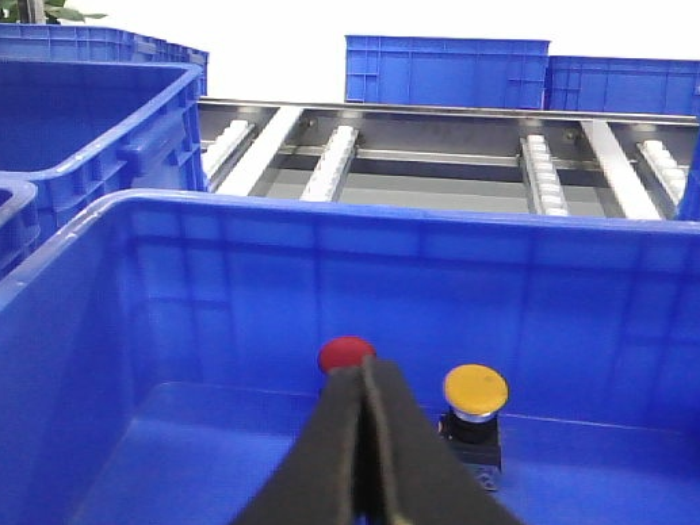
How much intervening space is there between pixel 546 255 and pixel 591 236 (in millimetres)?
28

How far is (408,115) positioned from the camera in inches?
41.67

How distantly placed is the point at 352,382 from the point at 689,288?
369 millimetres

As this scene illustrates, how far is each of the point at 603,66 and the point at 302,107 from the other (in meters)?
0.788

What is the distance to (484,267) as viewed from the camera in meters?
0.421

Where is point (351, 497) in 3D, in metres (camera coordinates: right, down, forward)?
(0.000, 0.027, 0.078)

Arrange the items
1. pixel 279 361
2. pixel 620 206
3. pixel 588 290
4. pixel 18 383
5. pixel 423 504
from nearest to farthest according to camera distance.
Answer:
pixel 423 504 → pixel 18 383 → pixel 588 290 → pixel 279 361 → pixel 620 206

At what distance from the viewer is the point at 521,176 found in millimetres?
1038

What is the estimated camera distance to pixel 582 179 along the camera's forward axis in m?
1.023

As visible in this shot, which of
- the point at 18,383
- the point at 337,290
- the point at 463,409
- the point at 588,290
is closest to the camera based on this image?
the point at 18,383

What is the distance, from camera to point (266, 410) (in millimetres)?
487

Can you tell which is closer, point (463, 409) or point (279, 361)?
point (463, 409)

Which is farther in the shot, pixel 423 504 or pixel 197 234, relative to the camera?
pixel 197 234

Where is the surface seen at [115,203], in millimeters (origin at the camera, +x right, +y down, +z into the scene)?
(-151, -38, 431)

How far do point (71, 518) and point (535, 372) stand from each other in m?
0.308

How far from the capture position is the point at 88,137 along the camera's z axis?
0.780 meters

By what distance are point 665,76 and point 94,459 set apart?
1458mm

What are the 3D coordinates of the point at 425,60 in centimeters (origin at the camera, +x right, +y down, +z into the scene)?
(14.7, -39.2, 126.8)

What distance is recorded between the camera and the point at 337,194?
0.900 metres

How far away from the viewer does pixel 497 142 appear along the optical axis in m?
1.049

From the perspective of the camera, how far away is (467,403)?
39.1 cm

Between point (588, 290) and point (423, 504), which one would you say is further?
point (588, 290)

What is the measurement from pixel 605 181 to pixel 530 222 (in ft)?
1.857
